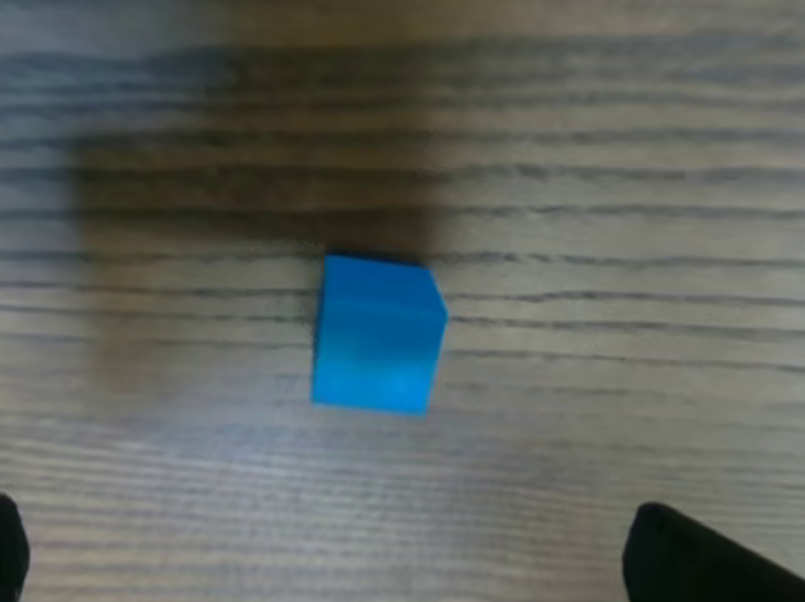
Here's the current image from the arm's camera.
how far away is the small blue cube from the camera in this shot
No need to be exact. -> 14 centimetres
hand lined up w/ the small blue cube to within 2 centimetres? Write 1 for yes and 0 for no. -> 1
